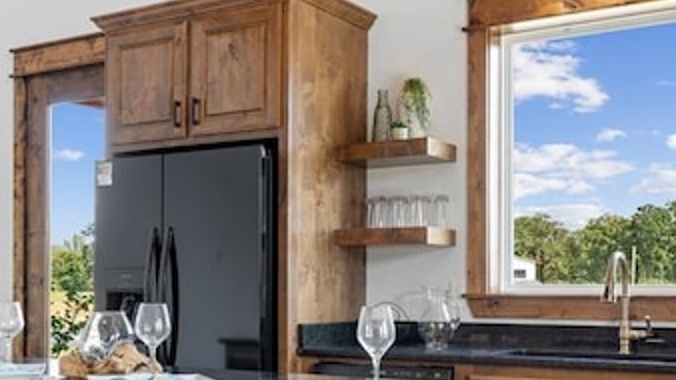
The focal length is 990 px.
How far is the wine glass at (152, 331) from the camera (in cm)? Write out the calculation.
Opposite edges: (153, 302), (153, 360)
True size ≈ 15.5 cm
Size in the image = 360 − 302 = 58 px
Depth = focal length × true size ÷ size in the image = 990 × 15.5 ÷ 58 = 264.6 cm
